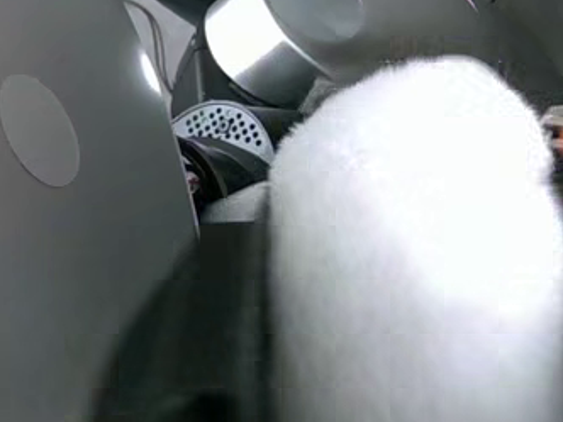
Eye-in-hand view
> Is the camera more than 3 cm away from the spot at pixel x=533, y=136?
yep
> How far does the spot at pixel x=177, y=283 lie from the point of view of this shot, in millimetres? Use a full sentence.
From the viewpoint of this photo, the spot at pixel x=177, y=283 is 76 mm away.
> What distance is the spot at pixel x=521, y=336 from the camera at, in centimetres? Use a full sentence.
The z-distance from the camera to the spot at pixel x=521, y=336 is 6.6 cm.
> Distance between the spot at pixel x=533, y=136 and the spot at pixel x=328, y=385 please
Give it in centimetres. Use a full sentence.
The distance from the spot at pixel x=533, y=136 to the spot at pixel x=328, y=385 is 3.7 cm.
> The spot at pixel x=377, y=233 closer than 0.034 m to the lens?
nope
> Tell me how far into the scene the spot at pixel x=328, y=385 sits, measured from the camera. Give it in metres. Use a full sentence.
The spot at pixel x=328, y=385 has a depth from the camera of 0.069 m.
